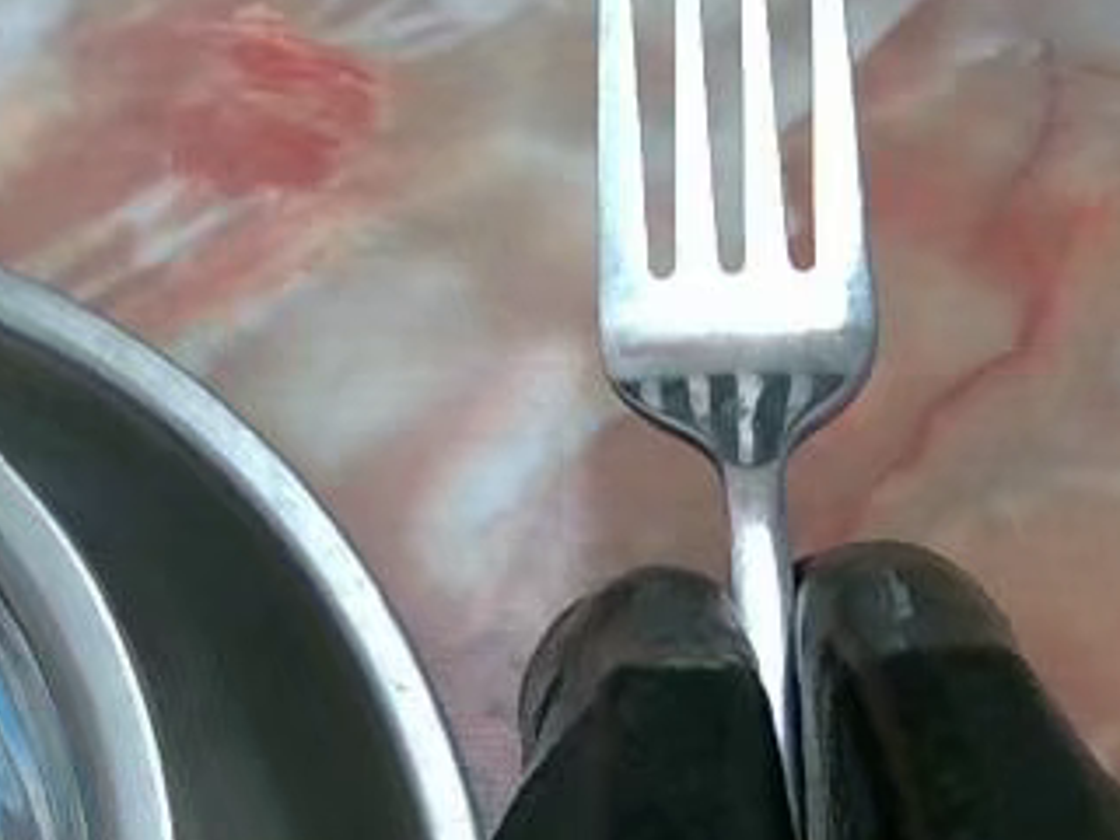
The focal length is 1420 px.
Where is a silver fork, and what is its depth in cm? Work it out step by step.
Location: (747, 355)
Edge pixels: (603, 337), (873, 337)
Apparent size = 873 − 603 = 270 px
True size ≈ 2.3 cm
Distance from the camera = focal length × true size / apparent size = 1420 × 2.3 / 270 = 12.1 cm
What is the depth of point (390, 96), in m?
0.228
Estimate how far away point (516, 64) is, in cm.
23.4
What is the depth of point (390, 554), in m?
0.184
